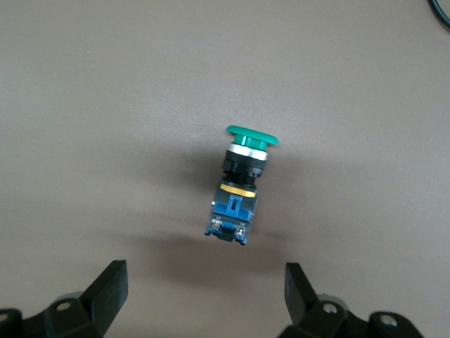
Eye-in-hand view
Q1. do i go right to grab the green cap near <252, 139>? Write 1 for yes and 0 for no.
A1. 1

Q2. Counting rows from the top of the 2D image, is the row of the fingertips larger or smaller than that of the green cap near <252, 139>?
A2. larger

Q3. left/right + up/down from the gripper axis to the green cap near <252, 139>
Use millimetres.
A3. right: 28 millimetres, then up: 78 millimetres

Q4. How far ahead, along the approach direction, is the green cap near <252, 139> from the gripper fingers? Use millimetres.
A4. 28 millimetres

